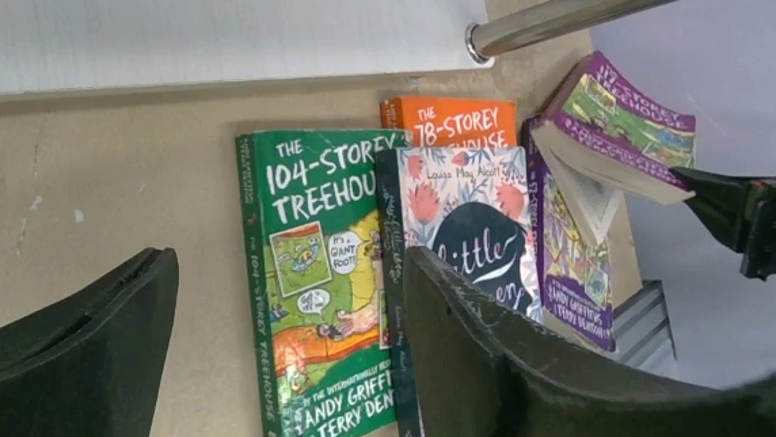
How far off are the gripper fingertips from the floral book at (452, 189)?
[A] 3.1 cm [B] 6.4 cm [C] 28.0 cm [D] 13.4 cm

C

